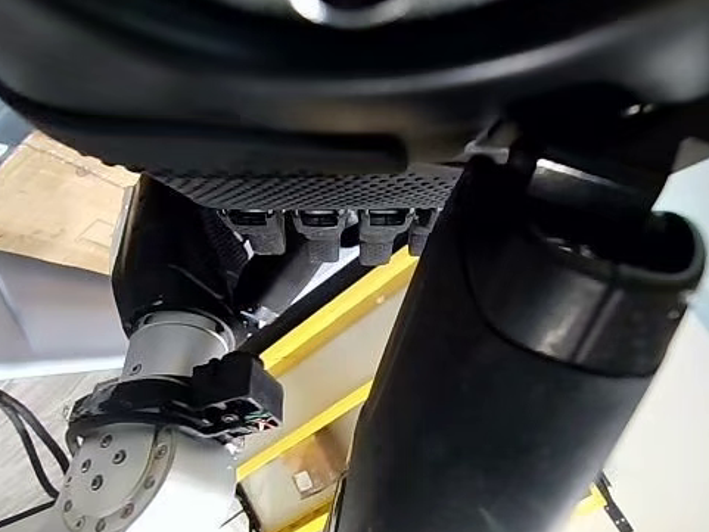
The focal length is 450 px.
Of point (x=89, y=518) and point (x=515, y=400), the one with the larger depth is point (x=89, y=518).
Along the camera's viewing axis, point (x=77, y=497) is 20 centimetres out.
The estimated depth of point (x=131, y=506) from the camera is 19 centimetres.
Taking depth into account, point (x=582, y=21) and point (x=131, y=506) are 23 centimetres apart.
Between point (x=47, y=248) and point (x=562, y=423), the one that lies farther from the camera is point (x=47, y=248).
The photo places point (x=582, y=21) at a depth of 4 centimetres.
